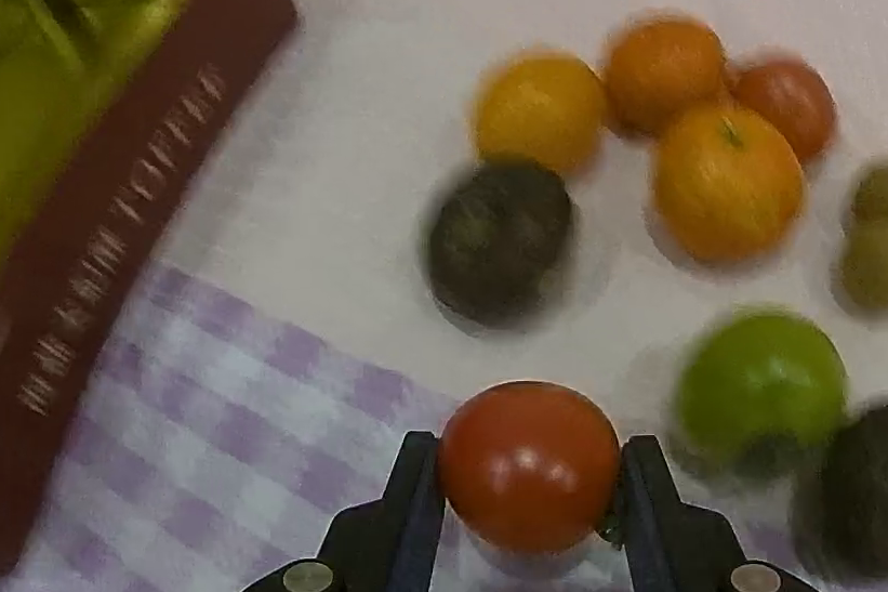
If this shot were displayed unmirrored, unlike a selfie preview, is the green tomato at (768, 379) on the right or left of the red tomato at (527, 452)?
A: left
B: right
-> B
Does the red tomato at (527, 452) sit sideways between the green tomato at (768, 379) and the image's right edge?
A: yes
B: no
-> B
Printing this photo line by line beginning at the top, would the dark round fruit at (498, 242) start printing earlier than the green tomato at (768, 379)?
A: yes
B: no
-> A
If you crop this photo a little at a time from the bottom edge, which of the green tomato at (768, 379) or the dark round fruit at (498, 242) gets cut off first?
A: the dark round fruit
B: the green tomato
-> B
